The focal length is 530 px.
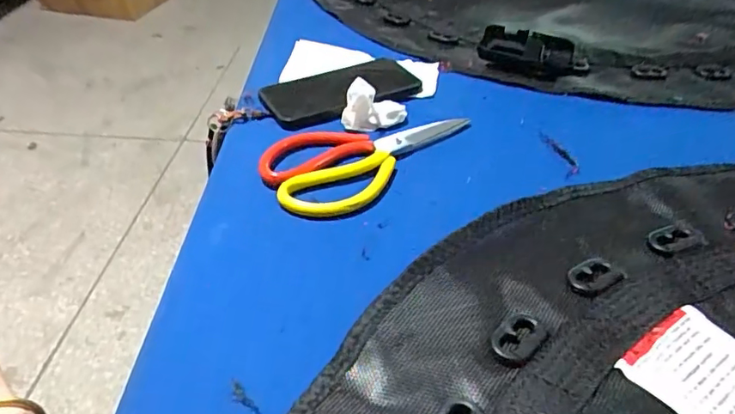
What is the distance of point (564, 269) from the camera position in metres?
0.385

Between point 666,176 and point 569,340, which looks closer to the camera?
point 569,340

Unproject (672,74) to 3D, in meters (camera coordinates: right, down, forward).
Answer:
(0.365, -0.159, 0.639)

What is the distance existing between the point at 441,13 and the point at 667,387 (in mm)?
608

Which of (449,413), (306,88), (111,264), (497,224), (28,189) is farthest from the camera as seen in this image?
(28,189)

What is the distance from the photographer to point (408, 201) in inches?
17.77

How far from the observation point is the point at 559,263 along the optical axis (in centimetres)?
38.9

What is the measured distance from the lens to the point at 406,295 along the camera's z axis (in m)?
0.351

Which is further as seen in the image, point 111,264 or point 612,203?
point 111,264

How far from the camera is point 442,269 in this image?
14.50 inches

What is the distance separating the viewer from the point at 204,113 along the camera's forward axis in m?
2.083

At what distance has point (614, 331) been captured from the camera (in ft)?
1.123

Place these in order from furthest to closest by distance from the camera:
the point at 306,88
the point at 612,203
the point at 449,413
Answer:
the point at 306,88, the point at 612,203, the point at 449,413

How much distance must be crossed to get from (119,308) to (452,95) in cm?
102.2

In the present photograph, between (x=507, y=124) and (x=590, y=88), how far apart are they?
0.454 feet

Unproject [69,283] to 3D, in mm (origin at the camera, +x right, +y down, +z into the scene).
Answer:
(-755, 195, 1353)

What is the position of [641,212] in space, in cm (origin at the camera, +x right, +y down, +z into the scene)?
(22.5, 0.5, 43.8)

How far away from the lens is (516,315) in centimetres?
34.8

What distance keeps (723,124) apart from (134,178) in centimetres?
165.4

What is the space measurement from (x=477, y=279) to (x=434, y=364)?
2.95 inches

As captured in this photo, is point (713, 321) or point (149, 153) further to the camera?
point (149, 153)

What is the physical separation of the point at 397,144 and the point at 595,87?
0.907 feet

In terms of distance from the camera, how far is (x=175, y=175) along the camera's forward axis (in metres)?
1.752
